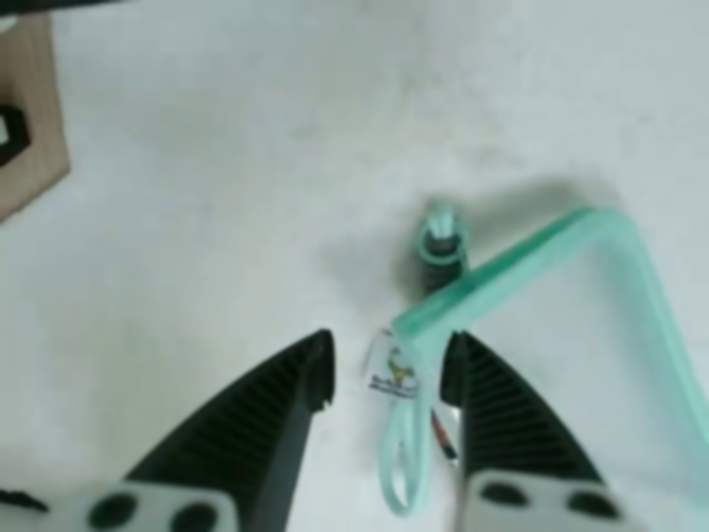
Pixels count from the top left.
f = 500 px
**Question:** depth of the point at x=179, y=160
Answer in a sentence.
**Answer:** In camera coordinates, the point at x=179, y=160 has a depth of 21.8 centimetres.

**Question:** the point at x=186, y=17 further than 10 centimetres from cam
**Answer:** Yes

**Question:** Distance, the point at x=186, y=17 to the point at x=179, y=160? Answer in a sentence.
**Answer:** The distance separating the point at x=186, y=17 and the point at x=179, y=160 is roughly 5.8 centimetres.

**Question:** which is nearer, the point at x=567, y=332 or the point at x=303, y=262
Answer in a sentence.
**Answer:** Of the point at x=567, y=332 and the point at x=303, y=262, the one in front from the camera's view is the point at x=303, y=262.

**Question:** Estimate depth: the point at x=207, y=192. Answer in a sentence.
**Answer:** The depth at the point at x=207, y=192 is 22.3 centimetres.

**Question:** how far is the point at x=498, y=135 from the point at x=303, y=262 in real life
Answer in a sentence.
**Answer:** The point at x=498, y=135 lies at a distance from the point at x=303, y=262 of about 10.8 centimetres.

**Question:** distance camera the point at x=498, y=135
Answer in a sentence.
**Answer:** The point at x=498, y=135 has a depth from the camera of 23.2 centimetres.

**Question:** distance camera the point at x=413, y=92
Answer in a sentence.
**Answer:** Looking through the camera, the point at x=413, y=92 is about 22.2 centimetres away.

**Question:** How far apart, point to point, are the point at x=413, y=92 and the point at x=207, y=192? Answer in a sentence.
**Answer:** The segment joining the point at x=413, y=92 and the point at x=207, y=192 has a length of 10.1 centimetres.

